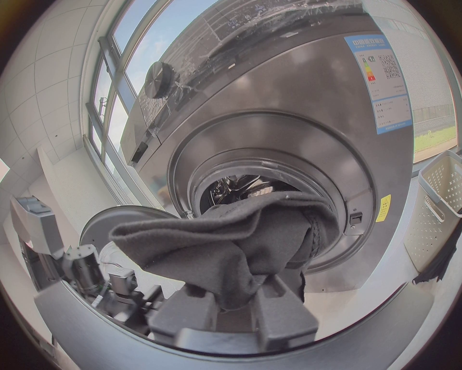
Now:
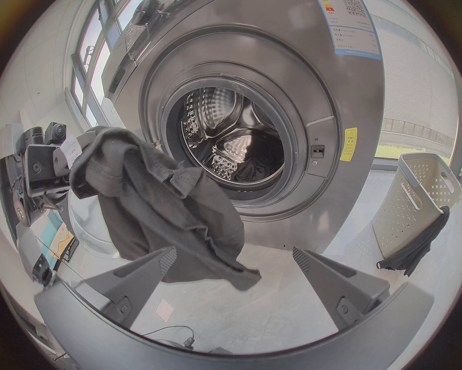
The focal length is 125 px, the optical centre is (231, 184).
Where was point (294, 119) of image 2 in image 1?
[335, 196]
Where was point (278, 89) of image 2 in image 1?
[319, 173]
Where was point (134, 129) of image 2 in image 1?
[162, 199]
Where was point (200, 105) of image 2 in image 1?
hidden
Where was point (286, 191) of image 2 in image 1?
[326, 250]
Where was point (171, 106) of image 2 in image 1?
[205, 186]
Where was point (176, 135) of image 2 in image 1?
[207, 204]
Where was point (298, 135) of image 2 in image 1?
[338, 209]
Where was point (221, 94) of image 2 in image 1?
hidden
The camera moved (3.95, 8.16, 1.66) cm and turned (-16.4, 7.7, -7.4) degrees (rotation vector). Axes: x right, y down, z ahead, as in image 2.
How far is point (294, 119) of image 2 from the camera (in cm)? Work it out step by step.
In image 1: (335, 196)
Lens distortion: too large to triangulate
Estimated depth ≈ 15.2 cm
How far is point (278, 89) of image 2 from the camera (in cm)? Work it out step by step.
In image 1: (319, 173)
Lens distortion: too large to triangulate
Estimated depth ≈ 13.4 cm
